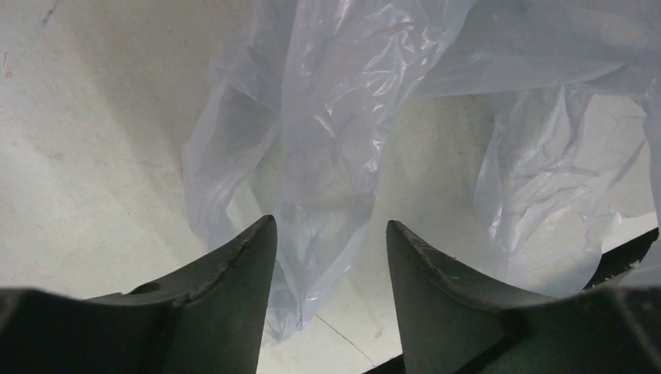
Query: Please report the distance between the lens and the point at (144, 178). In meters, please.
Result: 0.176 m
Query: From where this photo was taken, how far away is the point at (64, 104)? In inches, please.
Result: 6.4 in
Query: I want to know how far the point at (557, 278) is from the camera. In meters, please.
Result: 0.229 m
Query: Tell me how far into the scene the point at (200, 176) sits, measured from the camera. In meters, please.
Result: 0.178 m
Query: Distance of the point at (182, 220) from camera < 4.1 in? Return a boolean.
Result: False
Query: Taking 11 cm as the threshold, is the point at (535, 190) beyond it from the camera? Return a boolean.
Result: True
